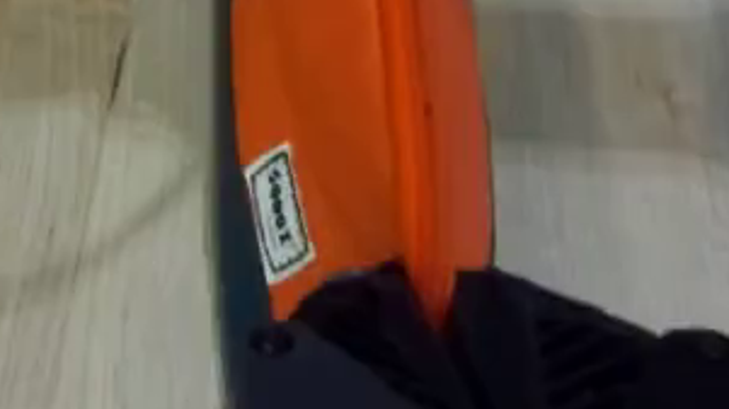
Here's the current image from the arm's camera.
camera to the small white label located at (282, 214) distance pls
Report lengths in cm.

22.7

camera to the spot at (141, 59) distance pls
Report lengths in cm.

31.6

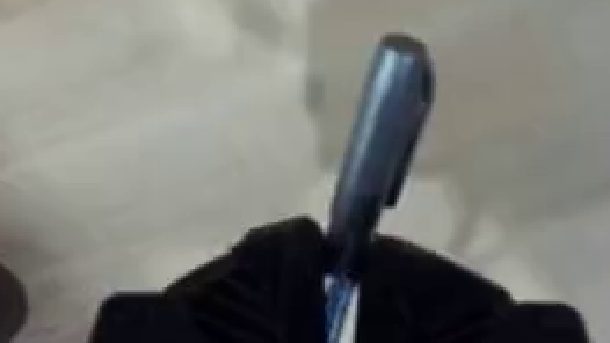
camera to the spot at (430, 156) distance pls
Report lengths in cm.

30.0

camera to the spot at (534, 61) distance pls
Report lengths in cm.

28.3

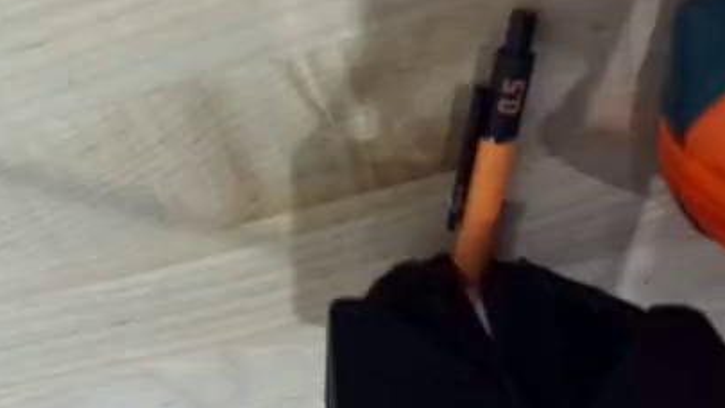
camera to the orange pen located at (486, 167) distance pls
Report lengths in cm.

18.0

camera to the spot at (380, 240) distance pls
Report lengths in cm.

20.0

